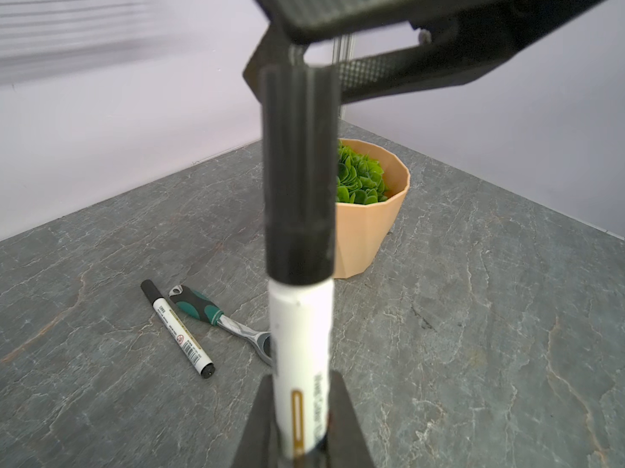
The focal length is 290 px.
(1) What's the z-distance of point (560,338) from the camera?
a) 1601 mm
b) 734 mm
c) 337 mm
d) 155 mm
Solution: c
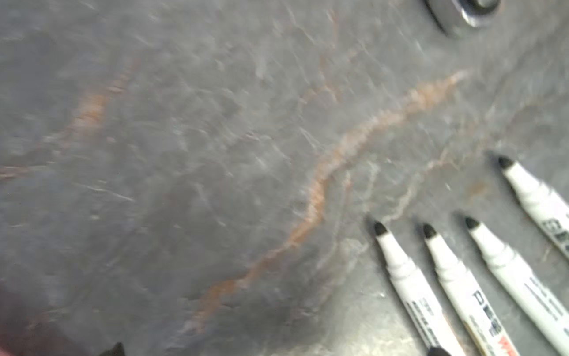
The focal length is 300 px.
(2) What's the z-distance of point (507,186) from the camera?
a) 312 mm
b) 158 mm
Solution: b
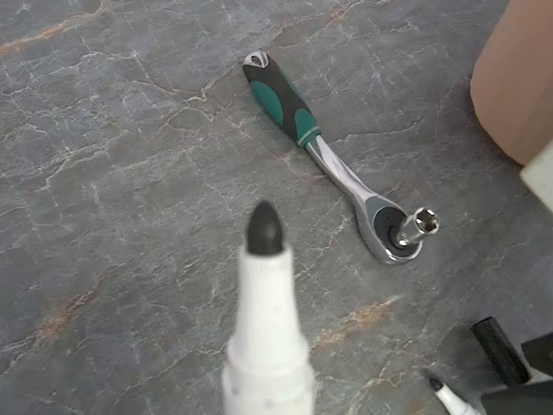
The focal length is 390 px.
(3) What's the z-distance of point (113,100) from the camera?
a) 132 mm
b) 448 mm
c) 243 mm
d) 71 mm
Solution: c
